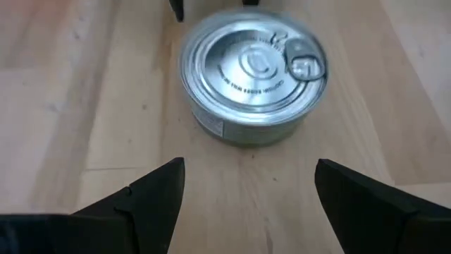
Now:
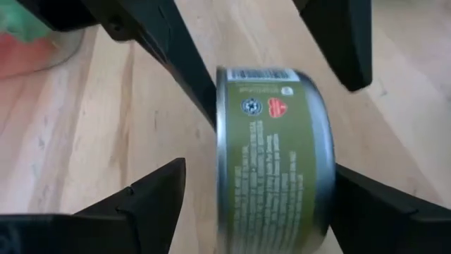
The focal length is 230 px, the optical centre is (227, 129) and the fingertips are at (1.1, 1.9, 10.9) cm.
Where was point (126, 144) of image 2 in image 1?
[168, 53]
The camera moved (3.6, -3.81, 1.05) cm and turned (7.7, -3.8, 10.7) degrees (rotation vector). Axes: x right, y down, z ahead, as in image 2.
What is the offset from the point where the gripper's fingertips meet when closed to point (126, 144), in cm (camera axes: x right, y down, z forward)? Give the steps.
In image 1: (168, 53)
Lens distortion: small
With the camera's turn undone = (168, 53) rotated by (-7.7, 3.8, -10.7) degrees = (176, 97)
Shift in x = 176 - 126 = 50 px
Pixels from centre = 176 - 227 = -51 px
Depth = (focal length * move right - pixels from centre * move ahead) / shift = (230 * 3.6 - (-51) * 1.05) / 50 = (828 - (-53.55)) / 50 = 881.55 / 50 = 17.6 cm
Right of the camera = (x - centre x) * depth / focal length = (126 - 227) * 17.6 / 230 = -7.7 cm
Down from the camera = (y - centre y) * depth / focal length = (144 - 129) * 17.6 / 230 = 1.1 cm
Offset = (right, down, depth) - fingertips = (-7.7, 1.1, 17.6) - (1.1, 1.9, 10.9) = (-8.8, -0.8, 6.7) cm
Between the fingers? no
